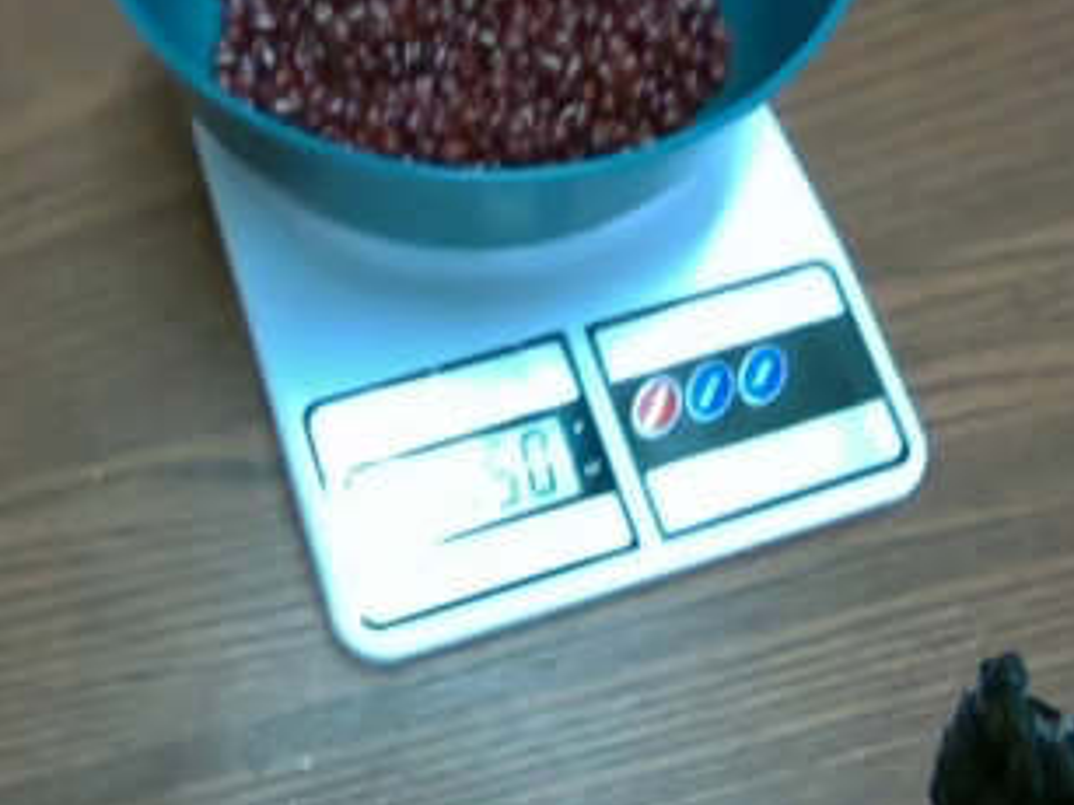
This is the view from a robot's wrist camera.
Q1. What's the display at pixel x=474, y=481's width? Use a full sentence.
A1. The real width of the display at pixel x=474, y=481 is roughly 2.1 cm.

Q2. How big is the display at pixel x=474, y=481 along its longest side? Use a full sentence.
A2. Judging from the image, the display at pixel x=474, y=481 is about 4.8 cm long.

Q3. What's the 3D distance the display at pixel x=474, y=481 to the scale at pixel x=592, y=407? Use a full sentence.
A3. The display at pixel x=474, y=481 and the scale at pixel x=592, y=407 are 3.5 cm apart.

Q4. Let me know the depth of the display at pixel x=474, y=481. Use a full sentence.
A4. From where the picture was taken, the display at pixel x=474, y=481 is about 27.1 cm away.

